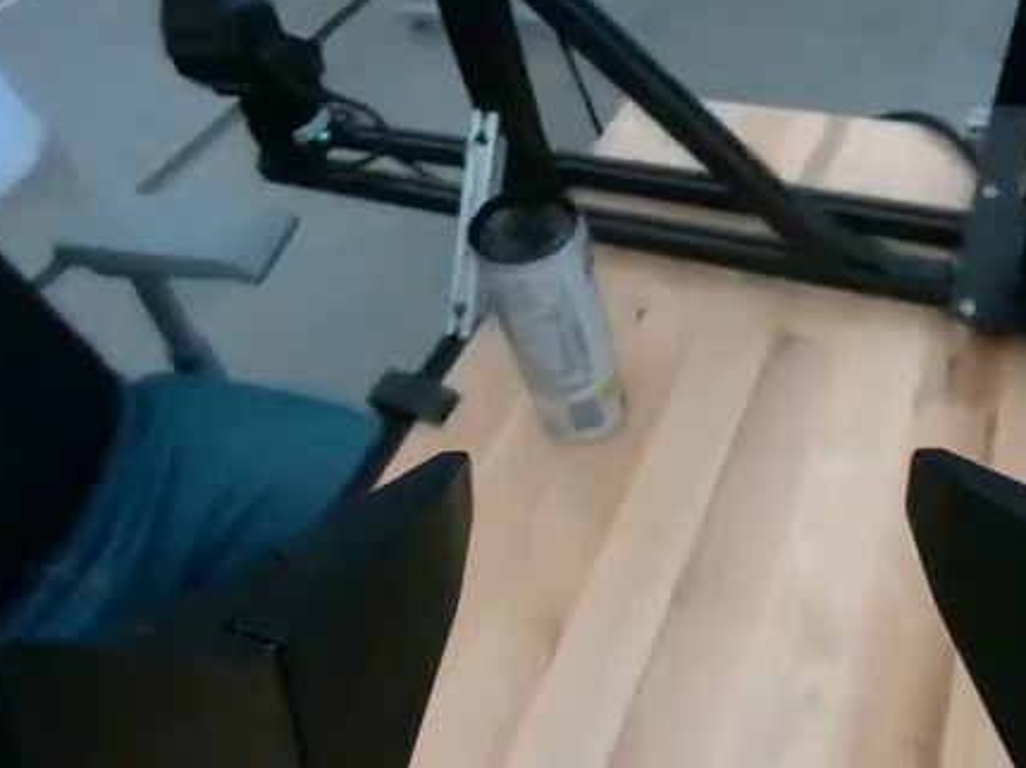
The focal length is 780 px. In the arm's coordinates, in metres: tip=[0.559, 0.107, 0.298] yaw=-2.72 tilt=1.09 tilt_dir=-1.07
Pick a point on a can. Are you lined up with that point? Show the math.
Can: at (528, 232)
Spot straight below the gripper: below the image
Error right in the image ≈ -0.077 m
Error up in the image ≈ 0.221 m
Image right, in the arm's axes = (cos(yaw), sin(yaw)) = (cos(-2.72), sin(-2.72)) = (-0.912, -0.409)
Image up, in the arm's axes = (-sin(yaw), cos(yaw)) = (0.409, -0.912)
Move = error right × image right + error up × image up = -0.077 × (-0.912, -0.409) + 0.221 × (0.409, -0.912) = (0.161, -0.170) m
Target = tip + move = (0.559, 0.107) + (0.161, -0.170) = (0.720, -0.063) m
Distance to move = √(0.161² + (-0.170)²) = 0.234 m
Lined up (within 0.02 m)? 0.234 ≥ 0.02, so no
